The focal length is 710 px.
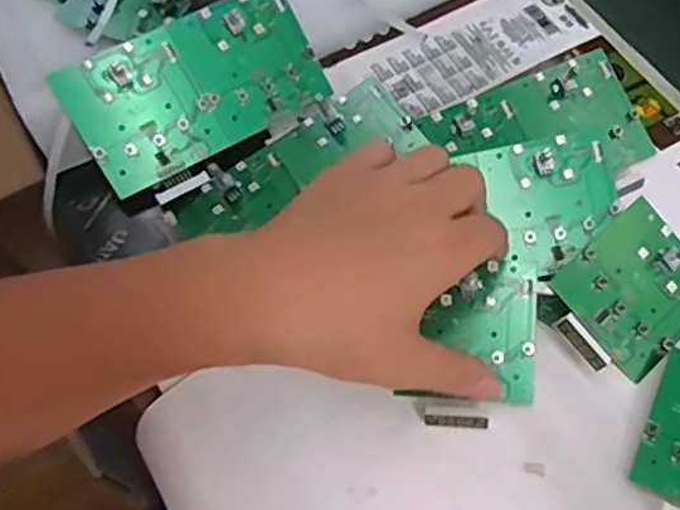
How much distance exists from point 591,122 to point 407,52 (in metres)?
0.143

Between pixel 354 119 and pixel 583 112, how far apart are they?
0.145m

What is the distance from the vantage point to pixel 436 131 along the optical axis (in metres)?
0.431

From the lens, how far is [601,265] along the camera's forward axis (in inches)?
14.99

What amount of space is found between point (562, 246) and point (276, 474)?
20.1cm

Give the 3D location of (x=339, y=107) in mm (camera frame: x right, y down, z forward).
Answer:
(1, -90, 447)

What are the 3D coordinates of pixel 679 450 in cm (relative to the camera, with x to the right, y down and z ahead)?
(17.3, 9.9, 33.9)

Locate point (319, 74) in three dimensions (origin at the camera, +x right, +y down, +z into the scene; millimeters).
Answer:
(-12, -117, 480)

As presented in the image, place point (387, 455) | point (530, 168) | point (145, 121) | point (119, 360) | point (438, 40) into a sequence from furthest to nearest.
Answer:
point (438, 40) → point (145, 121) → point (530, 168) → point (387, 455) → point (119, 360)

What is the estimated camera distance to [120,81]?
0.449 m

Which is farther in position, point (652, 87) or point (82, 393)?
point (652, 87)

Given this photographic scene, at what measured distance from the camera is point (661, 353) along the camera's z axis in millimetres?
375

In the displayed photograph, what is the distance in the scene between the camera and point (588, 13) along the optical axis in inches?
20.24

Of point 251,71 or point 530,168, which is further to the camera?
point 251,71

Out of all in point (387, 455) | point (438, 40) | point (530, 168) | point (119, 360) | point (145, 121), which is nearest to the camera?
point (119, 360)

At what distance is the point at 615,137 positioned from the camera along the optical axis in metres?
0.441

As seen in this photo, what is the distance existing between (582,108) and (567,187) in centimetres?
6.9

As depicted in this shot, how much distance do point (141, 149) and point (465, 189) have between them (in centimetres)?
20.8

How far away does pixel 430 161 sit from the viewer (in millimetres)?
362

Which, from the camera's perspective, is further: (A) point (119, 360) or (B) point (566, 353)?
(B) point (566, 353)

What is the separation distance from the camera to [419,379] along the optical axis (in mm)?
335

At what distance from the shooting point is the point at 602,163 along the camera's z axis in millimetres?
402

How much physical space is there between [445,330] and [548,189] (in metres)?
0.103
